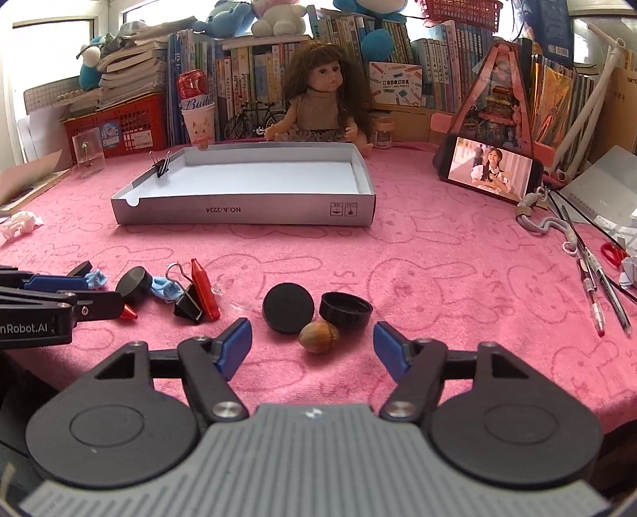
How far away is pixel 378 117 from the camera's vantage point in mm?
547

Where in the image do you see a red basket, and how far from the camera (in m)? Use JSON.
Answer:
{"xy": [127, 123], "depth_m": 0.610}

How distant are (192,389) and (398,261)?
0.22 metres

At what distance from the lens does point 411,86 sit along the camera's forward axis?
21.67 inches

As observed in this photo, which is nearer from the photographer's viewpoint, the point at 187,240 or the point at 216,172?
the point at 187,240

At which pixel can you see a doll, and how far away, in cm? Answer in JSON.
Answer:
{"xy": [318, 95], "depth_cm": 51.7}

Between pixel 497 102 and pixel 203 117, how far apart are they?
57.3 centimetres

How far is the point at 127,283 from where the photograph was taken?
20.0 centimetres

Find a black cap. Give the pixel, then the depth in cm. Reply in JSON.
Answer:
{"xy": [346, 310], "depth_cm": 19.4}

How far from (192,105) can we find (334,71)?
0.31 meters

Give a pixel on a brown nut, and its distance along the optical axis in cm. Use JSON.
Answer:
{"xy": [318, 336], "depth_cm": 16.7}

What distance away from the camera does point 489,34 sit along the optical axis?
0.46m

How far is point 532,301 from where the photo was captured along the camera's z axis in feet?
0.66

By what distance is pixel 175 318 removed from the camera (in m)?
0.19

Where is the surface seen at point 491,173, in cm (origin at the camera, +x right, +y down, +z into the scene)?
(26.9, -12.2, 38.3)

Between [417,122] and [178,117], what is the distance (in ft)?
1.87

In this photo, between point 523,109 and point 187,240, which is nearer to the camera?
point 187,240

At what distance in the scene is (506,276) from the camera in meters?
0.23

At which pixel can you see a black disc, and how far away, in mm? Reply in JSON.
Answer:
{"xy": [287, 307], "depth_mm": 187}

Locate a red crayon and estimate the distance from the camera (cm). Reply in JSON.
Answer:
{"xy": [203, 294], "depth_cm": 19.3}

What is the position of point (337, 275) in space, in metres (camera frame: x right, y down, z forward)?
(0.018, 0.017, 0.237)

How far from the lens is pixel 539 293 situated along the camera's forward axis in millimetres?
209

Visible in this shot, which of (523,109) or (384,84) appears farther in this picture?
(384,84)
